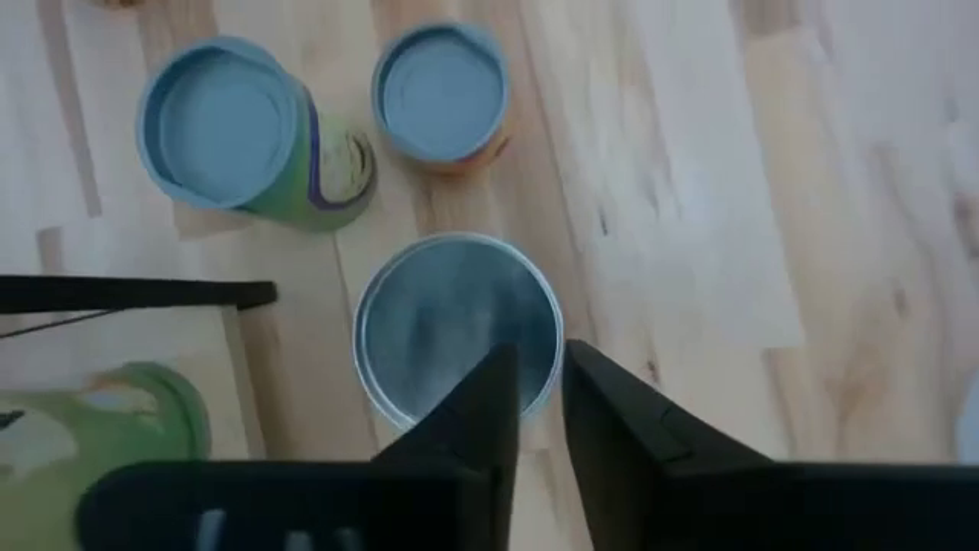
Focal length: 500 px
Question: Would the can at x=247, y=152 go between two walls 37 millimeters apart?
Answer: no

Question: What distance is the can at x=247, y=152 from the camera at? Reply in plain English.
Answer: Maybe 190 millimeters.

